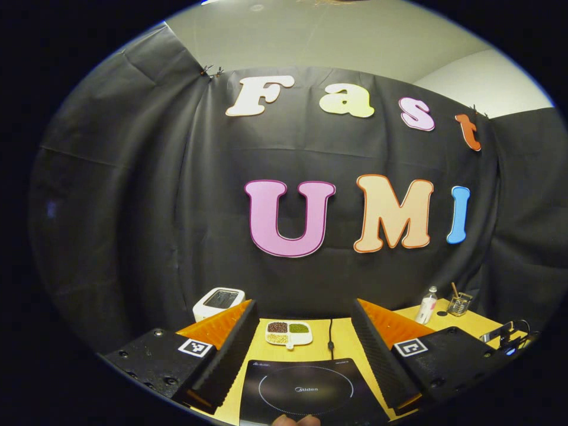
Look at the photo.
1. Say the depth of the spot at pixel x=381, y=291. Measure in centimetres.
I'd estimate 64.5 cm.
2. Distance, the spot at pixel x=255, y=89 to the spot at pixel x=398, y=248? Measure in centimetres.
They're about 101.6 cm apart.
3. distance from the spot at pixel x=440, y=142 to the spot at pixel x=426, y=113? Measure in centimetres.
It's about 18.1 cm.
4. From the viewpoint of this shot, is the spot at pixel x=398, y=248 under 42 cm away?
no
5. I need to know if the spot at pixel x=255, y=89 is closer than 30 cm to the camera.
no
6. Determine whether the spot at pixel x=426, y=113 is located at a distance greater than 30 cm from the camera.
yes
